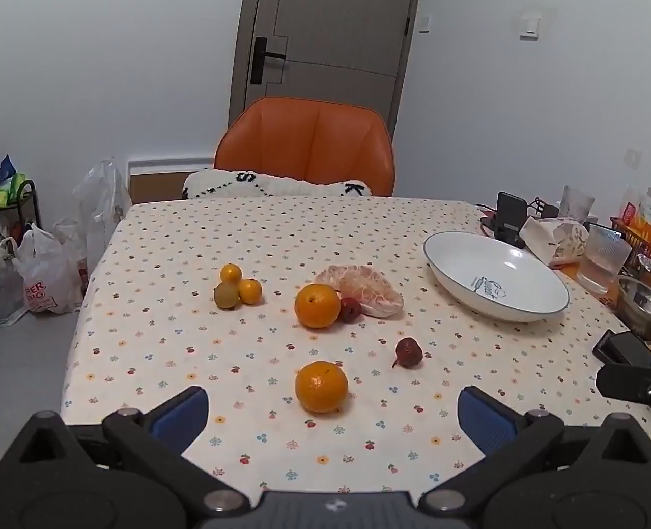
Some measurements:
- How far would I have to move to get from the surface at (438, 241) to the surface at (211, 119) in a straight line in m?
- Estimated: 1.54 m.
- Range to the surface at (41, 228) in m?
- Approximately 1.57 m.
- How far away does the surface at (79, 402) sit from the point where this was shot in m?
- Close to 0.24 m.
- Which has the lower depth value, the surface at (463, 73) or the surface at (211, 119)?
- Going with the surface at (463, 73).
- what depth is the surface at (257, 153) at
Give it in m.
- Somewhere near 1.00 m.
- Which is closest to the camera between the surface at (125, 166) and the surface at (438, 241)?
- The surface at (438, 241).
